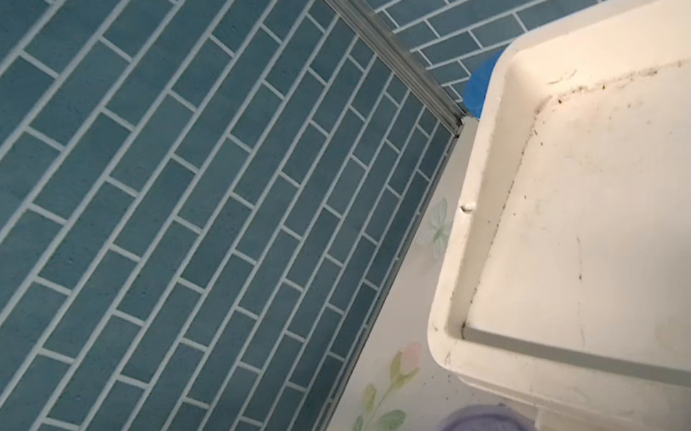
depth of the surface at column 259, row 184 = 76 cm
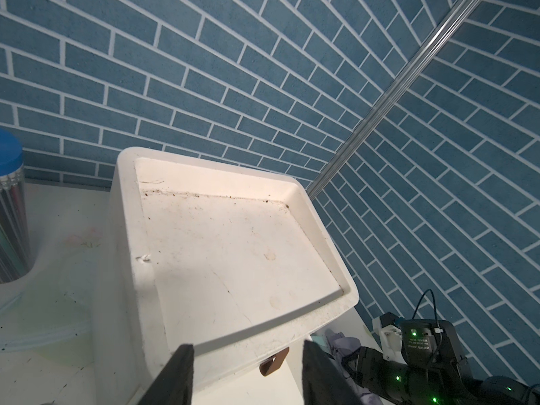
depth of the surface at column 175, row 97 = 45 cm
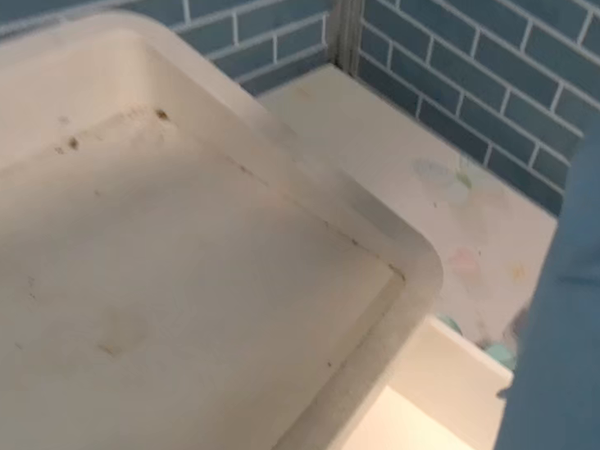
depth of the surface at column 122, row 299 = 24 cm
